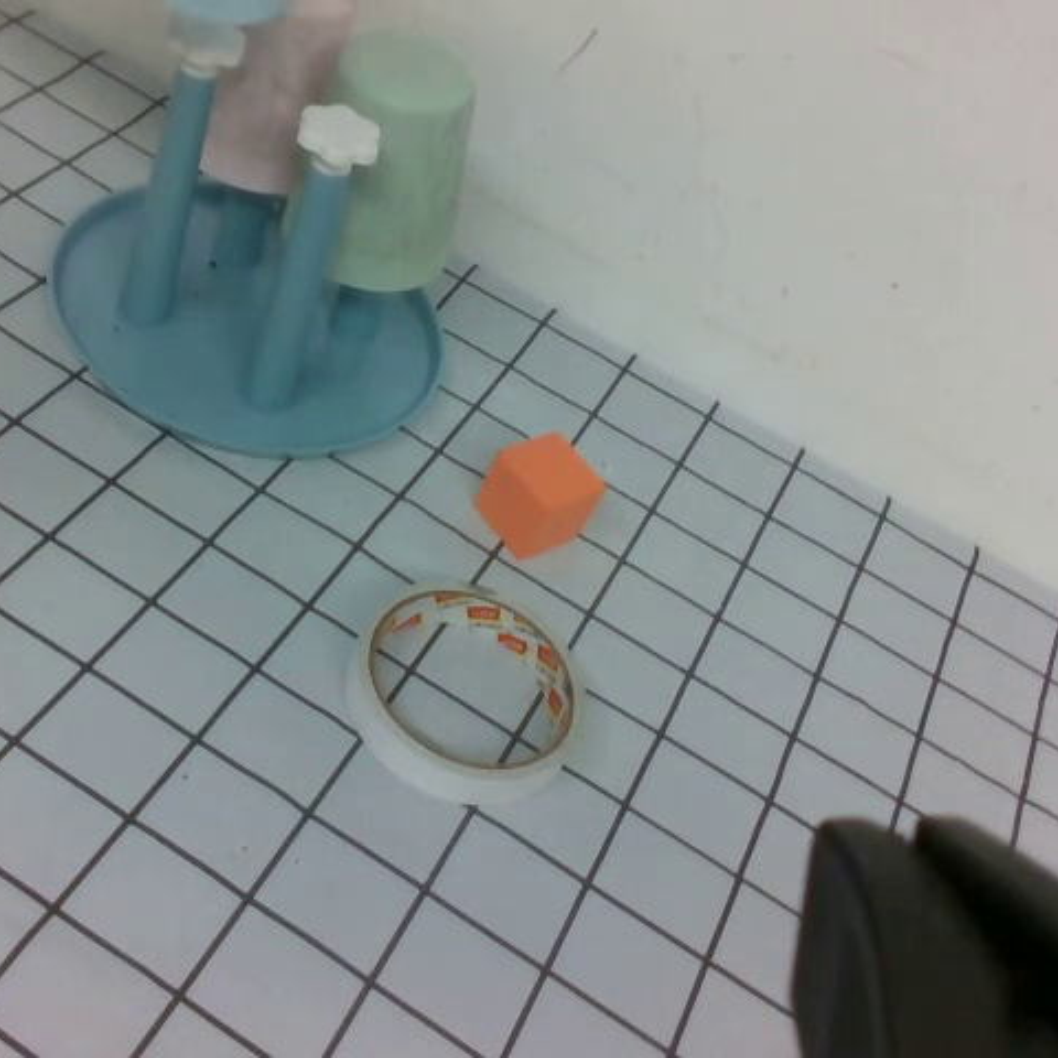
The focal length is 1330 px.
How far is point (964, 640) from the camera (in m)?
0.638
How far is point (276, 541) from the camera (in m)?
0.554
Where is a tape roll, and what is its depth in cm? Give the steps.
Location: (455, 781)
Edges: (359, 642), (570, 747)
Apparent size = √((570 - 359)² + (747 - 642)²) = 236 px
Actual size ≈ 9.0 cm
Depth = focal length × actual size / apparent size = 1330 × 9.0 / 236 = 50.7 cm
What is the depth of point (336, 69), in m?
0.535
